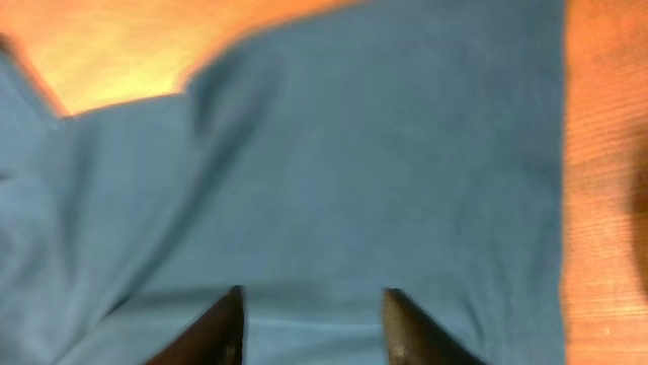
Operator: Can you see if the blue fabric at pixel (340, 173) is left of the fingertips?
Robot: no
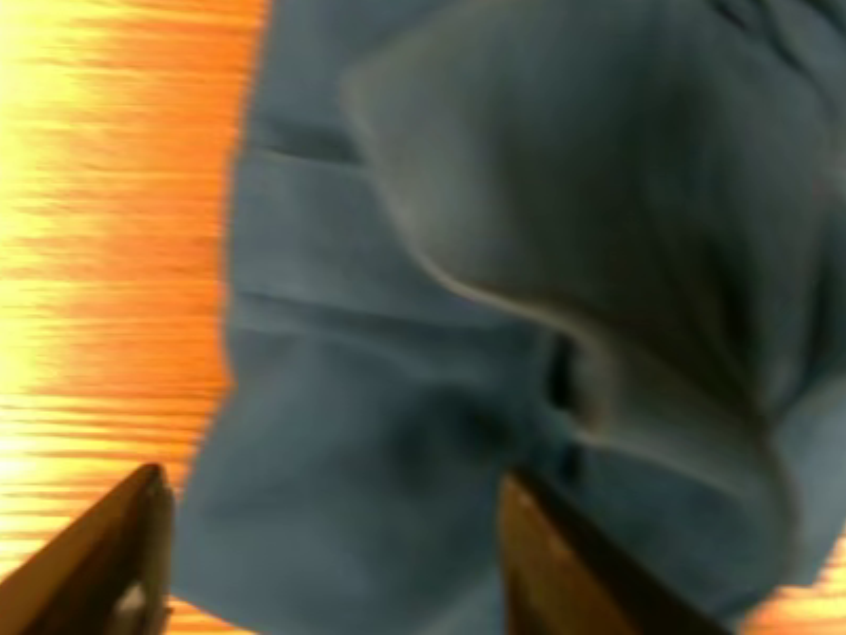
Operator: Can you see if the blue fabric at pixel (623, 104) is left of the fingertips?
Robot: no
